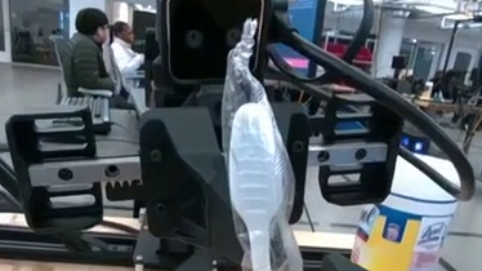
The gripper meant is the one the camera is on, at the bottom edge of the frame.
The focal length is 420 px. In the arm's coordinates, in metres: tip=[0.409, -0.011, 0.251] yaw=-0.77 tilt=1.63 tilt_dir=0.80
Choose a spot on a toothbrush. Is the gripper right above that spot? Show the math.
Toothbrush: at (258, 209)
Where the gripper would land: (269, 269)
Error right in the picture ≈ -0.004 m
Error up in the picture ≈ 0.006 m
Picture right, in the arm's axes = (cos(yaw), sin(yaw)) = (cos(-0.77), sin(-0.77)) = (0.718, -0.696)
Picture up, in the arm's axes = (-sin(yaw), cos(yaw)) = (0.696, 0.718)
Move = error right · picture right + error up · picture up = -0.004 · (0.718, -0.696) + 0.006 · (0.696, 0.718) = (0.001, 0.007) m
Goal = tip + move = (0.409, -0.011) + (0.001, 0.007) = (0.410, -0.004) m
Distance to move = √(0.001² + 0.007²) = 0.007 m
Lined up (within 0.02 m)? 0.007 < 0.02, so yes
